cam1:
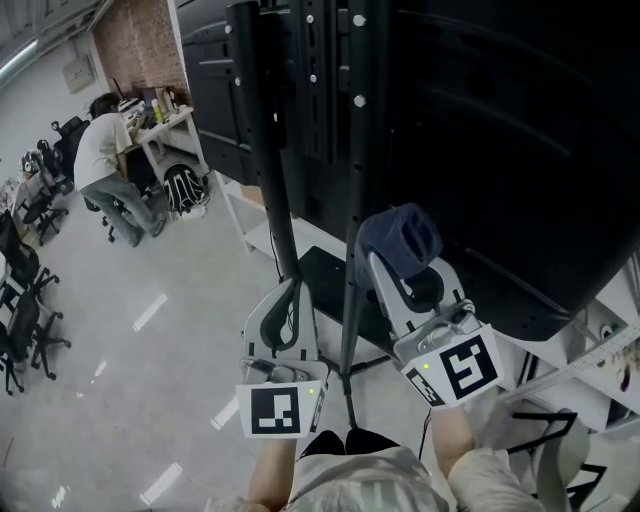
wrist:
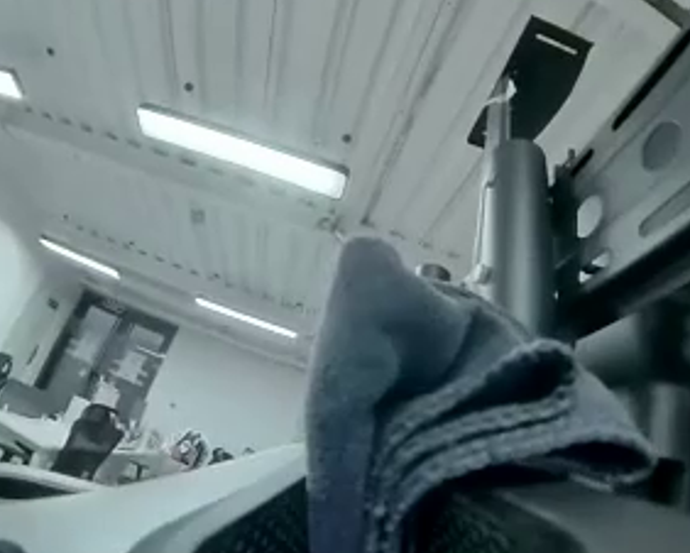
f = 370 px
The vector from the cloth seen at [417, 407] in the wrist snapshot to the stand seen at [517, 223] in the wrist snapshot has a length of 19 centimetres.
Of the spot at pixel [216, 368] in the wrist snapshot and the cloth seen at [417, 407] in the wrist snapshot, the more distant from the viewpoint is the spot at pixel [216, 368] in the wrist snapshot.
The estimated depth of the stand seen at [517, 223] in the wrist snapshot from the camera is 23 centimetres.
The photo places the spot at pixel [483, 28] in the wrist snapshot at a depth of 132 centimetres.
